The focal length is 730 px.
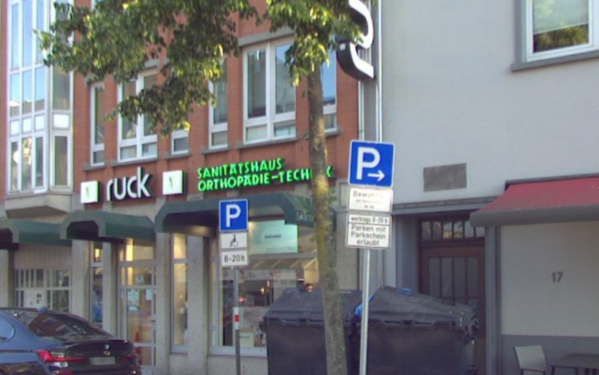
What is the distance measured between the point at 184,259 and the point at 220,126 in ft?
8.34

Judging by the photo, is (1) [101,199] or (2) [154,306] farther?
(2) [154,306]

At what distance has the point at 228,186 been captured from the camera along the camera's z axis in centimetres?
1252

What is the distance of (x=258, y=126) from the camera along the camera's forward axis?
1261 centimetres

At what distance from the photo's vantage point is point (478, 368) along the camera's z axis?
802 centimetres

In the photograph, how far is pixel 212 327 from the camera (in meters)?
12.6

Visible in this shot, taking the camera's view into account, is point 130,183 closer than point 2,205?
Yes

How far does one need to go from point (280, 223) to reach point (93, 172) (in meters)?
4.47

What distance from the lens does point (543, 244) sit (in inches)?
393

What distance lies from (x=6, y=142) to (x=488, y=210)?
10.2 m

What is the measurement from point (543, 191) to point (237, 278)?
35.1ft

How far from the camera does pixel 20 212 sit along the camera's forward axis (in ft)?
48.9

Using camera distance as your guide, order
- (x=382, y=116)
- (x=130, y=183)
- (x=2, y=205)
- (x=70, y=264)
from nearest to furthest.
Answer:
1. (x=382, y=116)
2. (x=130, y=183)
3. (x=70, y=264)
4. (x=2, y=205)

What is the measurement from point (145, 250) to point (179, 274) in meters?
2.65

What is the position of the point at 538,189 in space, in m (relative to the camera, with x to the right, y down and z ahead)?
(3.02, 0.04, 9.48)

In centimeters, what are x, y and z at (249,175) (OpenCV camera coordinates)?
(-86, -20, 1247)

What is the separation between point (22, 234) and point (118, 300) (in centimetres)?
217

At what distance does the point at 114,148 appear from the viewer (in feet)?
46.6

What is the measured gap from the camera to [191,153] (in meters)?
13.1

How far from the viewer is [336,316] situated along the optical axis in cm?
730

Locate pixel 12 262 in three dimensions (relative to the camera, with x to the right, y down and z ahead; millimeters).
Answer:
(-6262, 1553, 15477)

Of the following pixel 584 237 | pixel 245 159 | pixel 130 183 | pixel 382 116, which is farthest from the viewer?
pixel 130 183

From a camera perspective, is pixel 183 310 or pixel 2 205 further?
pixel 2 205
